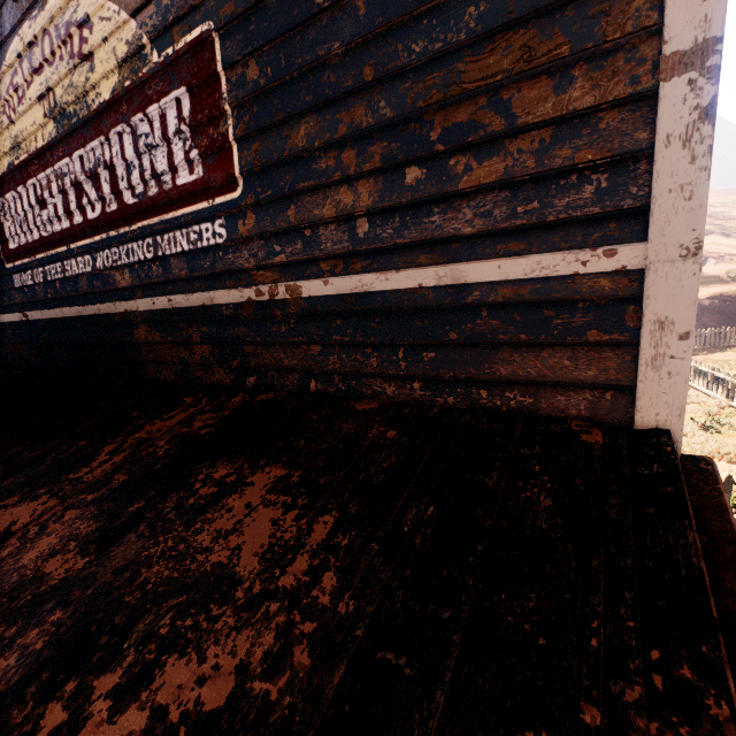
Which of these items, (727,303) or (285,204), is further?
(727,303)

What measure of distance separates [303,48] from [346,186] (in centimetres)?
80

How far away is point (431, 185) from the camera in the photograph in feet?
6.41

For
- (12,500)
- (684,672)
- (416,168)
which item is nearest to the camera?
(684,672)

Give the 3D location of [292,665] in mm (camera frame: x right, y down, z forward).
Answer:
(-231, 912, 1129)

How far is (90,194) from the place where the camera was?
3662mm

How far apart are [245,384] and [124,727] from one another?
2.29m

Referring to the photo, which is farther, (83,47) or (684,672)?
(83,47)

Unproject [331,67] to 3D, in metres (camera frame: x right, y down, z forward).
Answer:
(-0.20, -1.70, 2.08)

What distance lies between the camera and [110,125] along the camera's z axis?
3219 mm

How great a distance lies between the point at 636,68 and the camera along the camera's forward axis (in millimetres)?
1446

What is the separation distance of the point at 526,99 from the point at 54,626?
2.95 m

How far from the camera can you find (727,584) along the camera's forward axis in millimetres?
1208

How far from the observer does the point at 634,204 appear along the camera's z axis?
155cm

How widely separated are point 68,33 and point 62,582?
171 inches

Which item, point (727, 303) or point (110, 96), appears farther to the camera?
point (727, 303)

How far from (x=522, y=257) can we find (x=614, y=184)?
446 millimetres

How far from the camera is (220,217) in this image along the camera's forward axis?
2.84 m

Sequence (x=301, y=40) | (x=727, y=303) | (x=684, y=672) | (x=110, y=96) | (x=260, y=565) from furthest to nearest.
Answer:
(x=727, y=303) > (x=110, y=96) > (x=301, y=40) > (x=260, y=565) > (x=684, y=672)

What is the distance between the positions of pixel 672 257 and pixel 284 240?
2.15 m

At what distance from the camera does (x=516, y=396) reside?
200 centimetres

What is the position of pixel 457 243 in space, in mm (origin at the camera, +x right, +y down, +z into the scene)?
(478, -669, 1974)

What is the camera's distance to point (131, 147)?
10.3 ft
